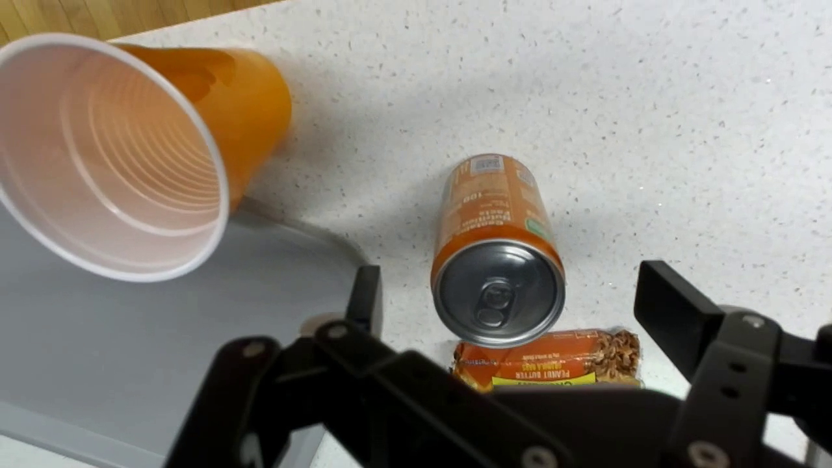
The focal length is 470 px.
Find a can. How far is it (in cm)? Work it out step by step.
Location: (498, 283)
Edge pixels: (435, 250), (556, 250)
Size in the image = 556 - 435 = 121 px
Real size ~ 4.9 cm
Depth = focal length * real size / size in the image = 470 * 4.9 / 121 = 19.0 cm
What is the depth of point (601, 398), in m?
0.09
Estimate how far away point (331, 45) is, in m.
0.26
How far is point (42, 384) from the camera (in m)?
0.40
